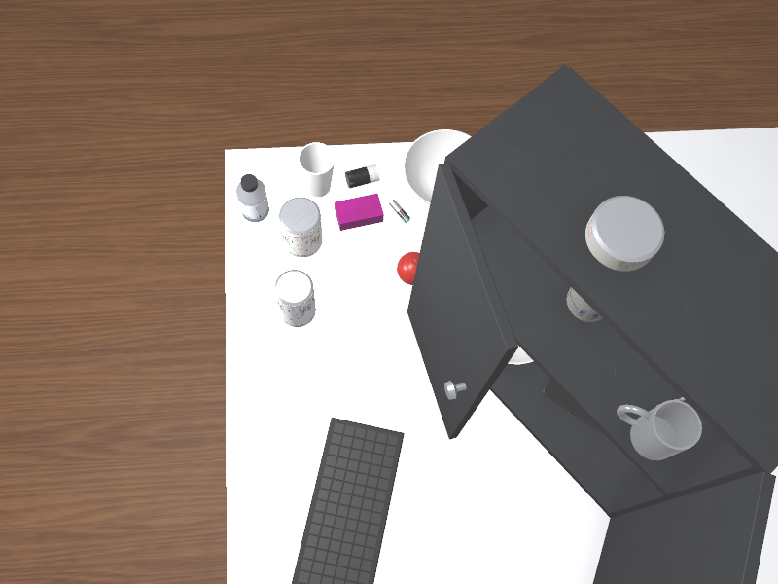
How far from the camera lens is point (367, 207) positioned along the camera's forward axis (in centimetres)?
151.1

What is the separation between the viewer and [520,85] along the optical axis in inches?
106.25

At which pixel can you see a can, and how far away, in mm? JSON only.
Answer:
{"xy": [296, 298], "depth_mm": 1339}

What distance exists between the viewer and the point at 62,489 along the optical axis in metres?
2.147

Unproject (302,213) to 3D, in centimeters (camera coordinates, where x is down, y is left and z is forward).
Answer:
(-13.9, 15.3, 141.1)

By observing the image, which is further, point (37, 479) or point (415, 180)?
point (37, 479)

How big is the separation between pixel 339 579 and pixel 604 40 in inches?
85.95

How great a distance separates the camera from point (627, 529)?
1236 millimetres

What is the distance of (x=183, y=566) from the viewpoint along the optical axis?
6.863ft

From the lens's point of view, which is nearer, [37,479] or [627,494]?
[627,494]

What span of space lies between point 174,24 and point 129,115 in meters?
0.382

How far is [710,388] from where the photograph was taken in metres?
0.885

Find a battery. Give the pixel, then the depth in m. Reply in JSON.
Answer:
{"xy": [362, 176], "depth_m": 1.533}

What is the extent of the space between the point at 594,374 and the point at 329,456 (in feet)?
1.555

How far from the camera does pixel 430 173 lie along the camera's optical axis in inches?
61.97

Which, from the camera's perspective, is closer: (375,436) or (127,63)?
(375,436)

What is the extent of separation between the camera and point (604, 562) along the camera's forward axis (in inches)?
50.90

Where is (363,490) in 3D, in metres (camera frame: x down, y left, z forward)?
(0.333, 0.043, 1.334)

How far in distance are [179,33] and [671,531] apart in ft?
7.584
